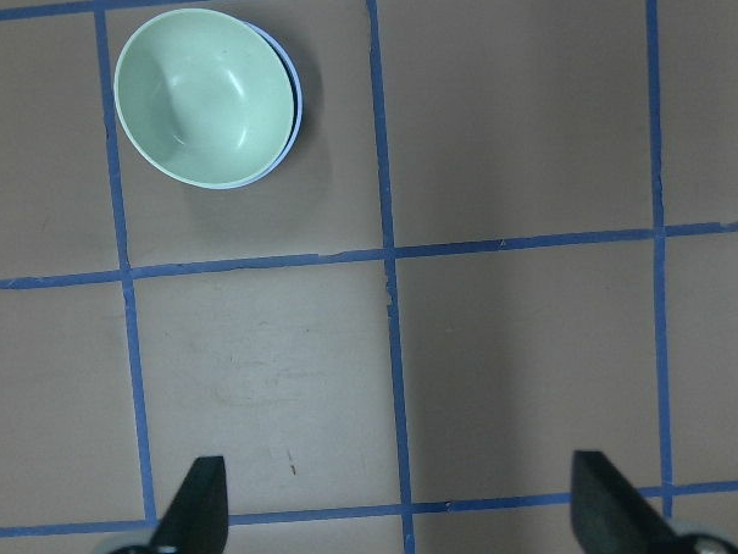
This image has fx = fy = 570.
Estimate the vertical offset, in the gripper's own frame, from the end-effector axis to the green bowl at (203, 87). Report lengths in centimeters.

up by 17.2 cm

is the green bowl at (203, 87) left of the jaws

yes

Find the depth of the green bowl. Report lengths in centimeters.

around 49.1 cm

